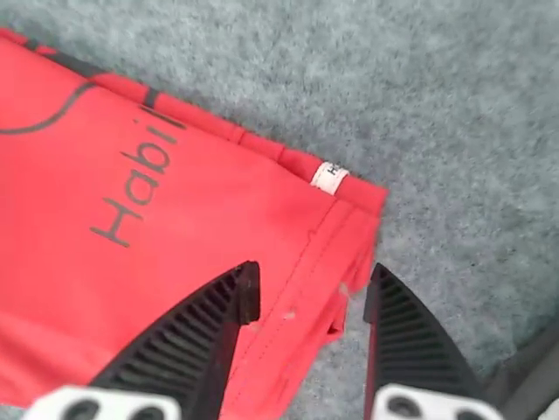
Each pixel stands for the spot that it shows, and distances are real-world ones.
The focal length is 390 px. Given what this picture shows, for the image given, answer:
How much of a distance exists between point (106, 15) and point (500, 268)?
0.20 meters

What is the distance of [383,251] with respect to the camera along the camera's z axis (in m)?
0.18

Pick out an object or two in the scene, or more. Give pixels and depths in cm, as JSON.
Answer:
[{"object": "folded red shirt", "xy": [149, 211], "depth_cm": 15.6}]

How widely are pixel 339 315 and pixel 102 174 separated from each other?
0.375 feet

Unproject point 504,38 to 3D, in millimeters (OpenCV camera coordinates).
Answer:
(83, -66, 152)

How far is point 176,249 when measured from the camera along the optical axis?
6.21 inches

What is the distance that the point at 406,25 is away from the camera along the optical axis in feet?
0.50

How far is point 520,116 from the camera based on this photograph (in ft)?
0.53

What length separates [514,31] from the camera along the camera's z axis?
0.497 ft

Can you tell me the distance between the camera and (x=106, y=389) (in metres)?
0.08

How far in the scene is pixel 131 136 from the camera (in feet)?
0.49

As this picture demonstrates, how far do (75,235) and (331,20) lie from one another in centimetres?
13.1

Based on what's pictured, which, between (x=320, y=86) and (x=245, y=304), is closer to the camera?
(x=245, y=304)

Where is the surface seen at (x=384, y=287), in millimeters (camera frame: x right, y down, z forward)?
(28, 22, 115)

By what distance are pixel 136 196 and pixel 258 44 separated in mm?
76

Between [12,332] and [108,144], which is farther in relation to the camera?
[12,332]

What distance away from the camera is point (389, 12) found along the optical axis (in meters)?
0.15

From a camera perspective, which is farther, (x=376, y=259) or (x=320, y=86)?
(x=376, y=259)
